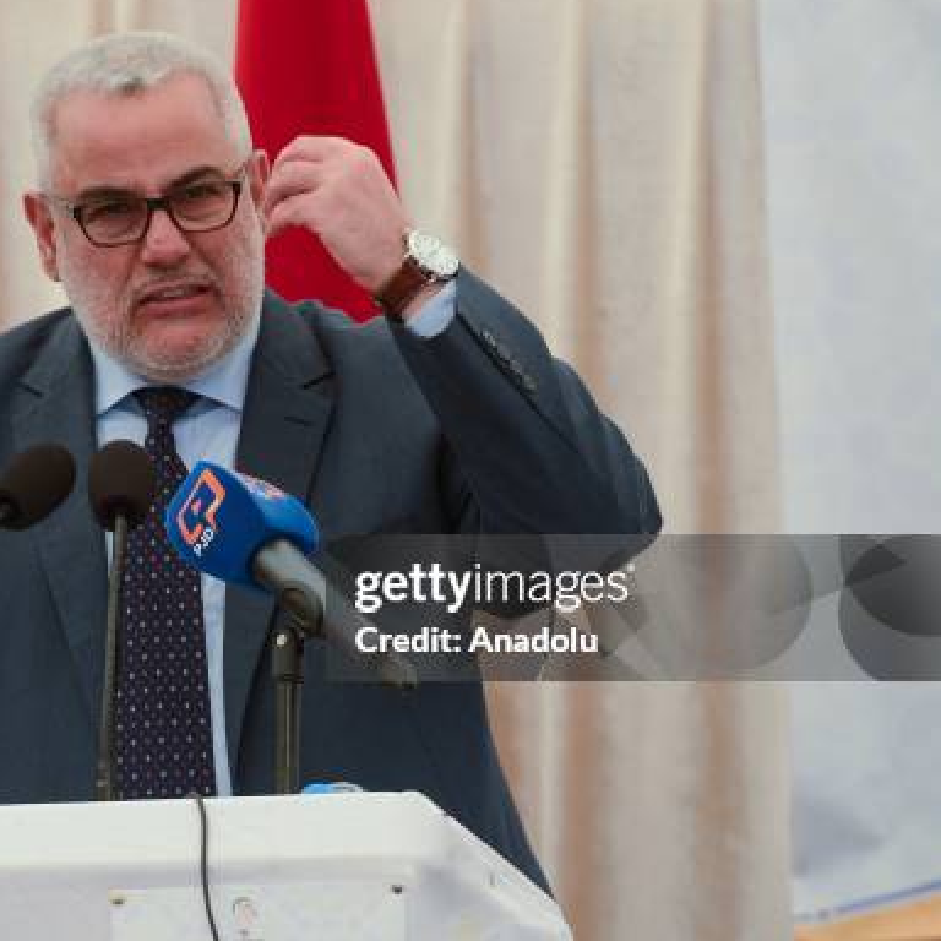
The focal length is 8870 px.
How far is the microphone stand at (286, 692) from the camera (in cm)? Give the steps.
Edges: (288, 615), (284, 793)
Physical size parallel to the image plane ≈ 10.2 cm
Size in the image = √((288 - 284)² + (793 - 615)²) = 178 px
Depth = focal length × physical size / size in the image = 8870 × 10.2 / 178 = 508.3 cm
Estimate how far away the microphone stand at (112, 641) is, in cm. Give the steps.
Edges: (118, 515), (105, 801)
Physical size parallel to the image plane ≈ 16.4 cm
Size in the image = √((118 - 105)² + (801 - 515)²) = 286 px
Depth = focal length × physical size / size in the image = 8870 × 16.4 / 286 = 508.6 cm
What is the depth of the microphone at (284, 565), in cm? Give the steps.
Edges: (163, 522), (417, 676)
Physical size parallel to the image plane ≈ 17.0 cm
Size in the image = √((417 - 163)² + (676 - 522)²) = 297 px
Depth = focal length × physical size / size in the image = 8870 × 17.0 / 297 = 507.7 cm
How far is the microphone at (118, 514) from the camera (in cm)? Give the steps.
Edges: (116, 440), (116, 796)
Physical size parallel to the image plane ≈ 20.7 cm
Size in the image = 796 - 440 = 356 px
Depth = focal length × physical size / size in the image = 8870 × 20.7 / 356 = 515.8 cm
